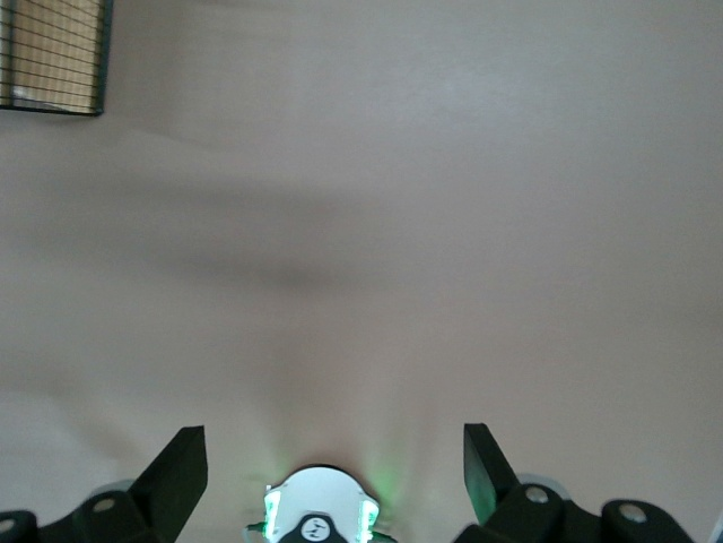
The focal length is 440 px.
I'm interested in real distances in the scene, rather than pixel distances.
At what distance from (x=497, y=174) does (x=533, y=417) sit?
38.2cm

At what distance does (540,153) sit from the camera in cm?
56.0

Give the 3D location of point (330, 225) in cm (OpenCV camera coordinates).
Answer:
(-4.6, -6.5, 59.7)

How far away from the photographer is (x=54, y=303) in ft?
2.12

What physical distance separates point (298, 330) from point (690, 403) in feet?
1.99

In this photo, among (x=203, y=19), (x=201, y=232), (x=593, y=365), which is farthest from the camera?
(x=593, y=365)

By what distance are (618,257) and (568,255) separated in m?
0.07

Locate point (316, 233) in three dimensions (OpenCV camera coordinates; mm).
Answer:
(-65, -54, 601)

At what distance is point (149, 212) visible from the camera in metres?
0.60

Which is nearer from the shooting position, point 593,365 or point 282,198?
point 282,198

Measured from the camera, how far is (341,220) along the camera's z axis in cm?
59.4

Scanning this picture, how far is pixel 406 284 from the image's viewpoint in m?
0.62

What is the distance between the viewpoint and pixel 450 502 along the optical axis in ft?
2.41

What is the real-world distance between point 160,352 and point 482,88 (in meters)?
0.59

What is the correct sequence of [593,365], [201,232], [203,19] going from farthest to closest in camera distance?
[593,365] > [201,232] > [203,19]

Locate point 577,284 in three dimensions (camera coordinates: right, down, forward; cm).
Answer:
(30.0, 1.6, 61.1)

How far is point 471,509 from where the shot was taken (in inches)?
29.07

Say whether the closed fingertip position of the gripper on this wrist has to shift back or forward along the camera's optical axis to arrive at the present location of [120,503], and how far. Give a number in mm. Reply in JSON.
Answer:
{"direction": "back", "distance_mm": 60}

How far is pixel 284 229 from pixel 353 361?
22.2cm

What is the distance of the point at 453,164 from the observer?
56.8 cm

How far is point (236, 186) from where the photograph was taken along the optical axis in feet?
1.92

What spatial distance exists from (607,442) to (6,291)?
0.95 metres

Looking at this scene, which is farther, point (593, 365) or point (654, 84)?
point (593, 365)

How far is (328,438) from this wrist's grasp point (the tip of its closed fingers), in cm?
57.8

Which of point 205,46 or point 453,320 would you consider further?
point 453,320

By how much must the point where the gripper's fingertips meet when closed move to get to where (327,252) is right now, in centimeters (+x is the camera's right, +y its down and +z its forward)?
(-4.1, -8.8, 44.5)

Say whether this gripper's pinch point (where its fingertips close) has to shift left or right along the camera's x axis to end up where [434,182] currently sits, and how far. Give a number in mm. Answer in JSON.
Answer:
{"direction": "right", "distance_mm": 103}
